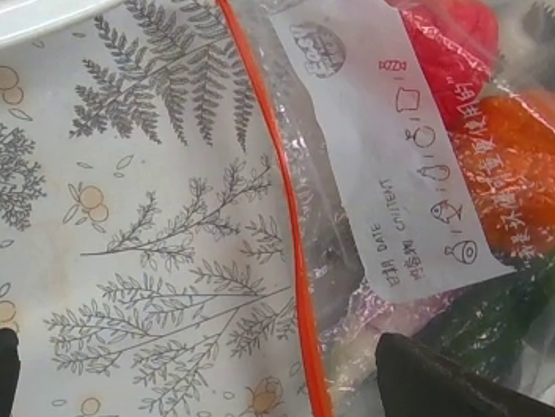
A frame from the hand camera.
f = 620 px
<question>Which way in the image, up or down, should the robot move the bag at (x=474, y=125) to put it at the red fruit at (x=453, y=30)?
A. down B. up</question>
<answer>B</answer>
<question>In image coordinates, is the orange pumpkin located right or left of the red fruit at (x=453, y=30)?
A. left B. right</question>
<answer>B</answer>
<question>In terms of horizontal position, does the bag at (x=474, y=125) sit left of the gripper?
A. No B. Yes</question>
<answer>A</answer>
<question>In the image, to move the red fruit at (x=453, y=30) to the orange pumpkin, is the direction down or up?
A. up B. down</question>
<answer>B</answer>
